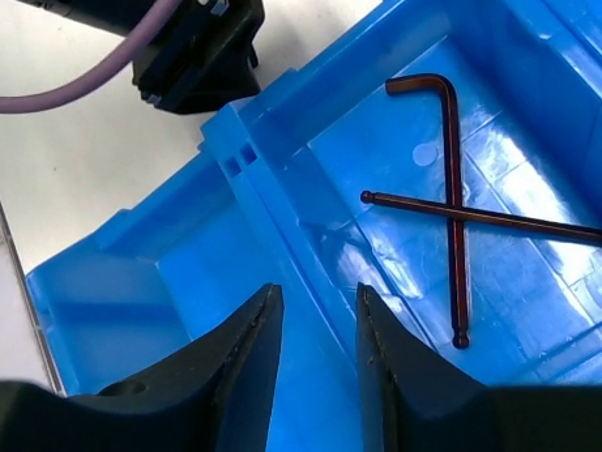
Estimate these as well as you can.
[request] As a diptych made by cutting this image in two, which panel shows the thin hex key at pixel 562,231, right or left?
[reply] right
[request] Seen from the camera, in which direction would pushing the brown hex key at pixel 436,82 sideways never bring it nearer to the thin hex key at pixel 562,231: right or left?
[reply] left
